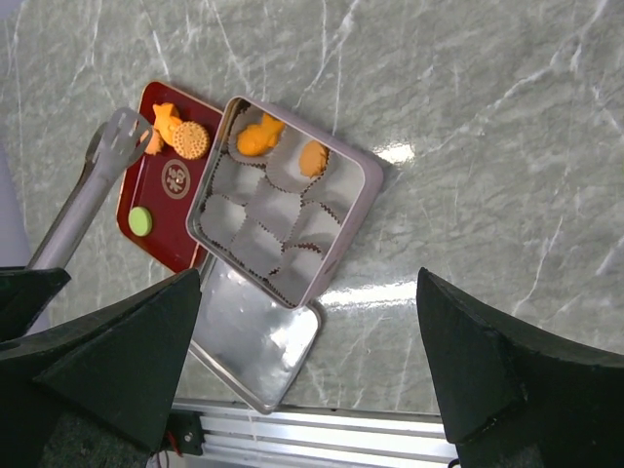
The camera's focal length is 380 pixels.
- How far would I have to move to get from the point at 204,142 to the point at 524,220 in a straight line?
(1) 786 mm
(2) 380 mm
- (2) 380 mm
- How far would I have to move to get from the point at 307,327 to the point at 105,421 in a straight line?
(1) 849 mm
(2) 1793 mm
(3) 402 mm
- (3) 402 mm
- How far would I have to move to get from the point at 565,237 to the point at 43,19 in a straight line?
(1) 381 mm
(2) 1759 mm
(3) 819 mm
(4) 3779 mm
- (3) 819 mm
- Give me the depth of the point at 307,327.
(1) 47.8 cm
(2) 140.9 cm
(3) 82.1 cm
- (1) 47.8 cm
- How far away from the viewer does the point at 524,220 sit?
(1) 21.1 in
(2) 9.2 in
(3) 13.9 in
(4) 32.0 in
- (3) 13.9 in
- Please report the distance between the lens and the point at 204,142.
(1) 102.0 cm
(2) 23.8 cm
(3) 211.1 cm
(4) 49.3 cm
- (4) 49.3 cm
